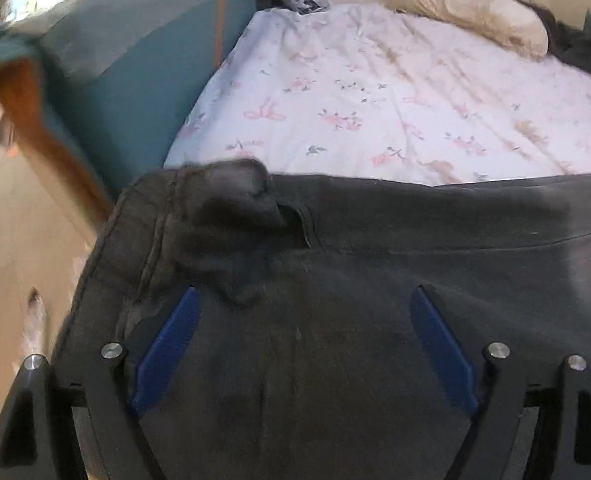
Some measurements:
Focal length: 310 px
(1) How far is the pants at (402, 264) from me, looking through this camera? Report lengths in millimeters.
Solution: 216 millimeters
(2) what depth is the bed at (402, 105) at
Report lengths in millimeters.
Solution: 356 millimeters
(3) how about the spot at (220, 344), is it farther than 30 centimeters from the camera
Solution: No
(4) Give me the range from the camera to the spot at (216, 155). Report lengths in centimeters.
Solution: 26.4 centimeters
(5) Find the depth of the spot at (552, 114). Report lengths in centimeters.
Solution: 35.2 centimeters
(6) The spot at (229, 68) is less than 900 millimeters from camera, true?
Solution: Yes
